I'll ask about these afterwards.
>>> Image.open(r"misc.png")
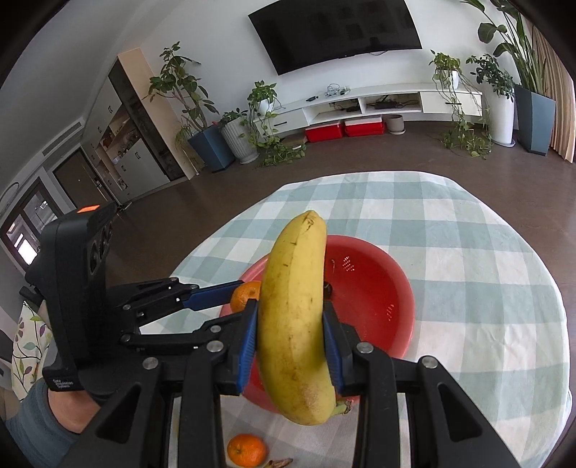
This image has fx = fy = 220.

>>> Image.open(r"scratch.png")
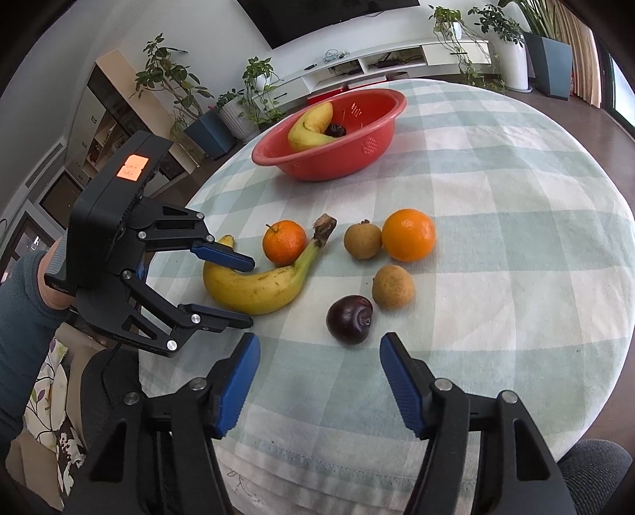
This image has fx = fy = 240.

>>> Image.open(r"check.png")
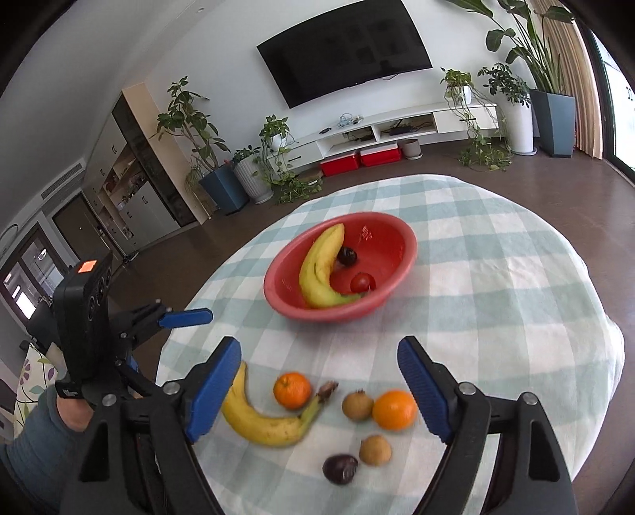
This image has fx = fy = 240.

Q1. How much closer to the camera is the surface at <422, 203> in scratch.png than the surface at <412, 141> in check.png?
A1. 1.511 m

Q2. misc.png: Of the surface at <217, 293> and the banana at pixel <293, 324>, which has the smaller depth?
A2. the banana at pixel <293, 324>

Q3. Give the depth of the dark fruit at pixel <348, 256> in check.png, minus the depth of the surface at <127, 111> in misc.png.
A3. -1.705 m

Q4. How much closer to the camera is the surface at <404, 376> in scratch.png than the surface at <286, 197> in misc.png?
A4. 0.379 m

